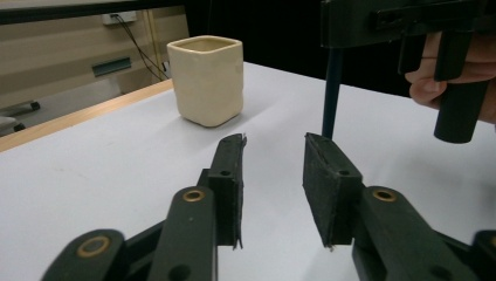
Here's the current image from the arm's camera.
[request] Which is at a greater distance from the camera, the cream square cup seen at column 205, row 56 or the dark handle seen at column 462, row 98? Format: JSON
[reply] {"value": "cream square cup"}
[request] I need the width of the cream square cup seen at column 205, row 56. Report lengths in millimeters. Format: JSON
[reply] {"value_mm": 96}
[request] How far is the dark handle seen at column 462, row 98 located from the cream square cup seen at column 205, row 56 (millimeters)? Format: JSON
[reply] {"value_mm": 246}
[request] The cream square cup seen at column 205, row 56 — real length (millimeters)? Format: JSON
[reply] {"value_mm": 135}
